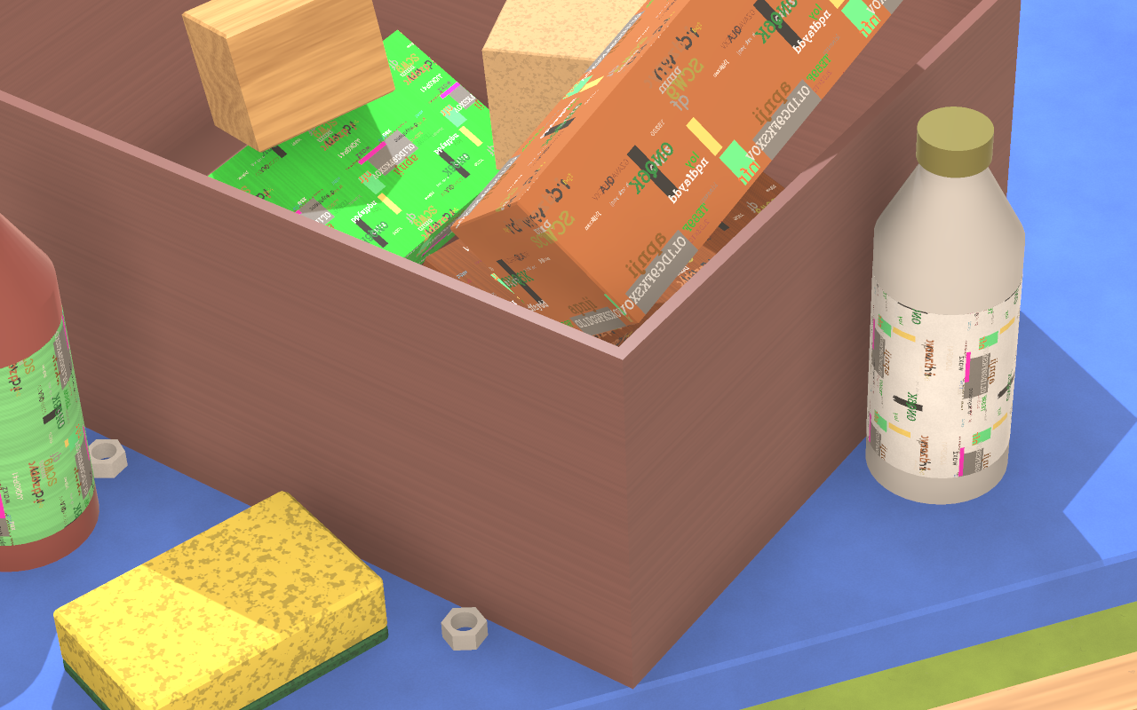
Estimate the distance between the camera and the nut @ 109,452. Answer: 1285 millimetres
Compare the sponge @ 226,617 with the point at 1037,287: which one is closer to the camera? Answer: the sponge @ 226,617
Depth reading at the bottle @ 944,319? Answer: 1181 millimetres
